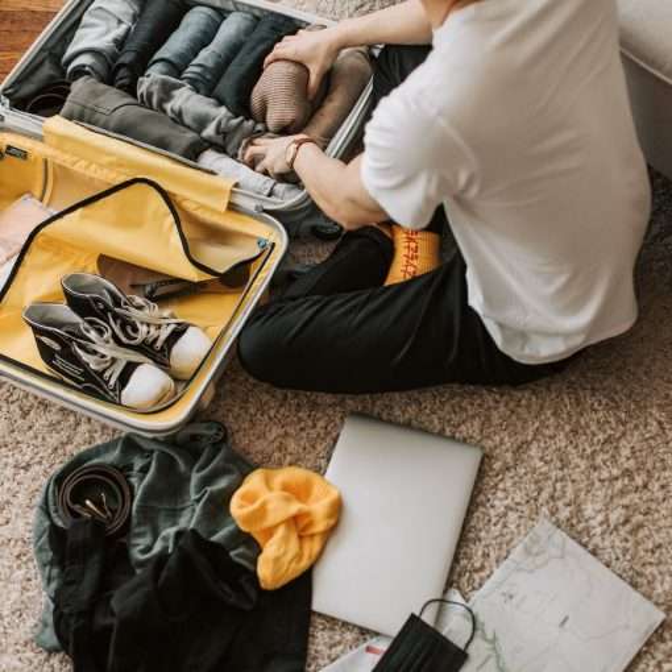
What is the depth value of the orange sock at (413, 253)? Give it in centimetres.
It's roughly 198.1 cm from the lens.

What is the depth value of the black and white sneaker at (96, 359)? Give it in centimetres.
It's roughly 189.9 cm from the lens.

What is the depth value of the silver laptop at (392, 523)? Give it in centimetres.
It's roughly 189.4 cm from the lens.

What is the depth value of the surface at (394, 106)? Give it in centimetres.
It's roughly 145.3 cm from the lens.

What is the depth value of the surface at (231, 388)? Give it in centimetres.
It's roughly 202.8 cm from the lens.

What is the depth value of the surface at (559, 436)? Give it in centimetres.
It's roughly 195.8 cm from the lens.

